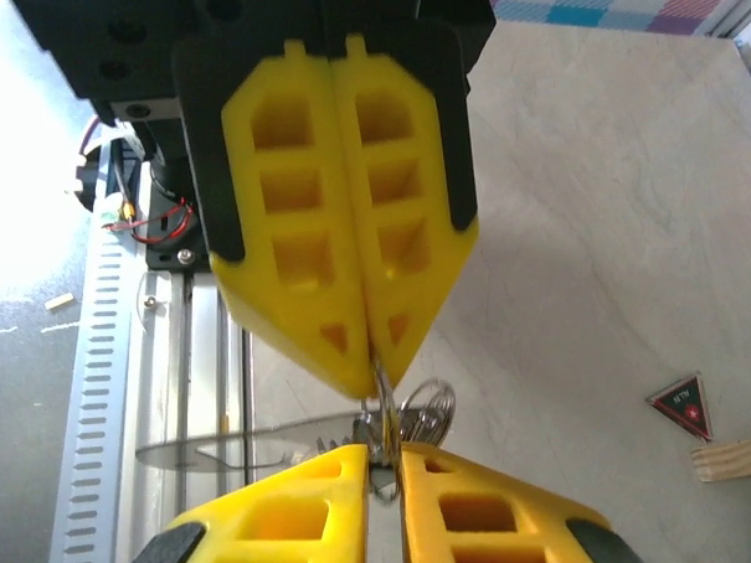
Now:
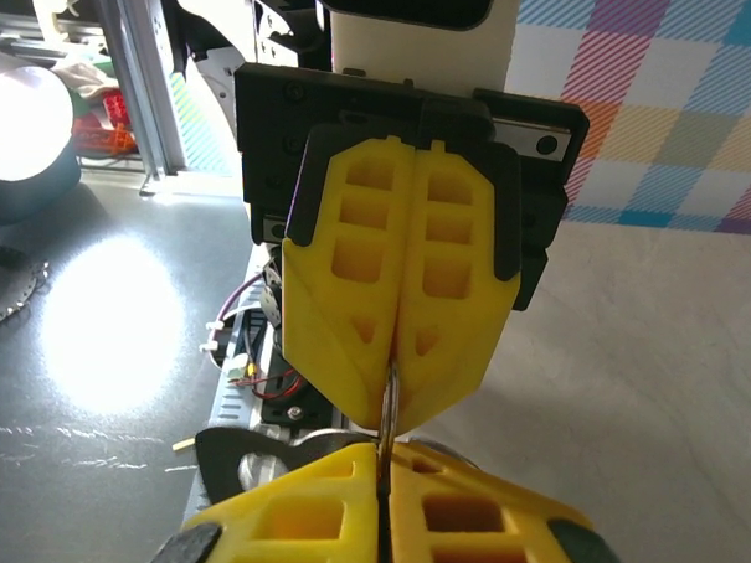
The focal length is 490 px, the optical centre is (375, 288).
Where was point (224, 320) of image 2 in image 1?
[85, 154]
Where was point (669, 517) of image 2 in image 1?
[567, 327]
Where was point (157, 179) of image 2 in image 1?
out of view
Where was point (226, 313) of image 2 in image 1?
[87, 144]
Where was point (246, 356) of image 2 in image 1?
[120, 196]
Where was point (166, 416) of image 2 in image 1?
[32, 271]
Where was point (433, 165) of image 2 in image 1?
moved
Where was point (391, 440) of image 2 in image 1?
on the gripper
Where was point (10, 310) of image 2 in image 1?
out of view
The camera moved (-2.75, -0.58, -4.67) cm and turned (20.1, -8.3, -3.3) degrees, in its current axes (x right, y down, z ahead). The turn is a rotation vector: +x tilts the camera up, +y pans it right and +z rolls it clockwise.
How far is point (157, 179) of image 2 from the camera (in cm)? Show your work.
In image 1: out of view, so can't triangulate
Depth by eye ~ 72.1 cm
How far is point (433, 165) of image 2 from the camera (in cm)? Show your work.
In image 1: it moved, so can't triangulate
Depth by eye ~ 11.6 cm
